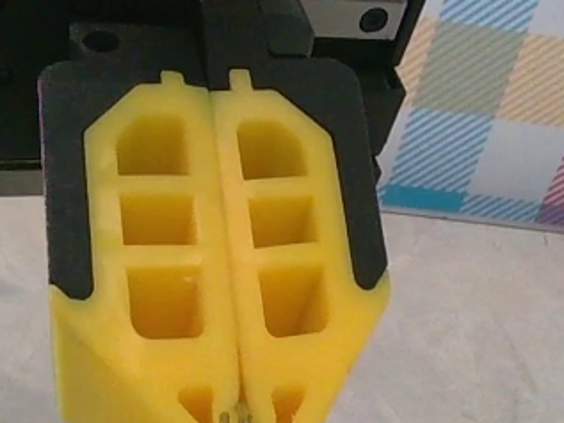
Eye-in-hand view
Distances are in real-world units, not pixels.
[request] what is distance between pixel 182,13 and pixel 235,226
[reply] Roughly 0.042 m.
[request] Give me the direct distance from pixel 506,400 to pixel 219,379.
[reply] Best guess: 0.422 m.
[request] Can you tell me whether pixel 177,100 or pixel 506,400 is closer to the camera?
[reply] Pixel 177,100 is closest.
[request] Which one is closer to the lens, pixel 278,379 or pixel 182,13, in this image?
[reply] That would be pixel 278,379.
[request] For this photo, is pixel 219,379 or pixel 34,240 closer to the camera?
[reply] Pixel 219,379 is nearer.
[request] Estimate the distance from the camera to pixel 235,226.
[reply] Roughly 0.102 m from the viewpoint.
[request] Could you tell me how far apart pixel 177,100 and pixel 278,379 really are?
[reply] 0.045 m
